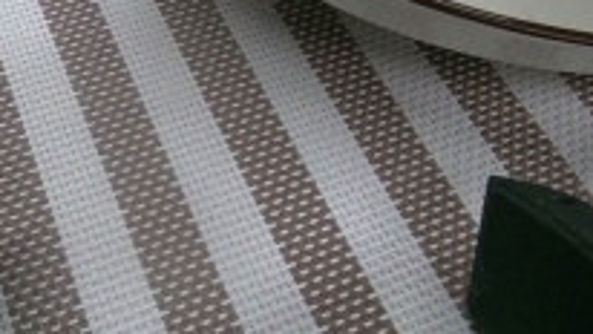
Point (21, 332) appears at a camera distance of 0.09 m.
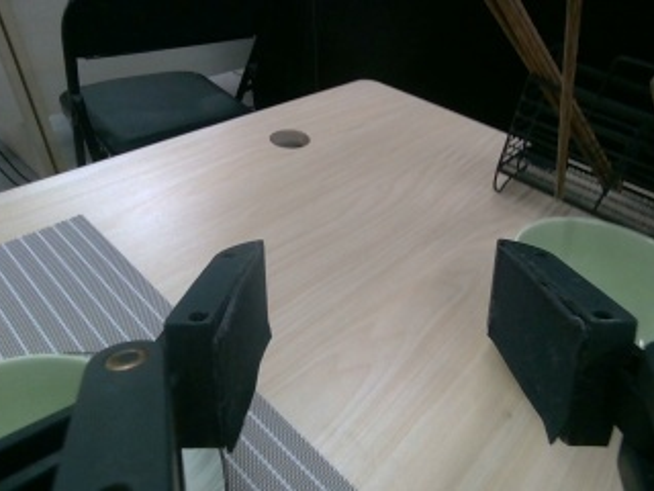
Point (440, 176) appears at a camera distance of 0.50 m.
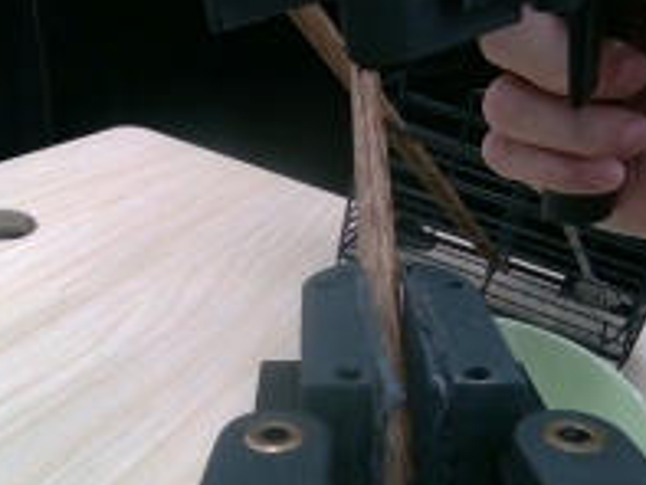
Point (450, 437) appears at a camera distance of 0.08 m.
